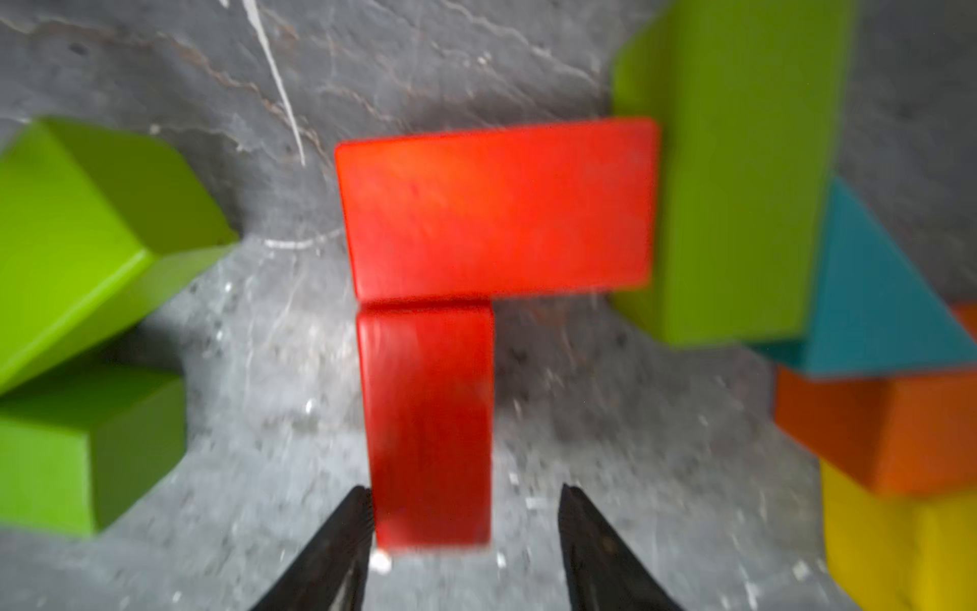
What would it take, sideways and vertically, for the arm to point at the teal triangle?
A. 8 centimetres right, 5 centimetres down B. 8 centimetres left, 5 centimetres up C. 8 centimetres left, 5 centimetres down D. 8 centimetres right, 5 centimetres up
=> D
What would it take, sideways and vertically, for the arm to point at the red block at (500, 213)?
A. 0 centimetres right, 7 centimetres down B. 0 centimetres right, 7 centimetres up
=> B
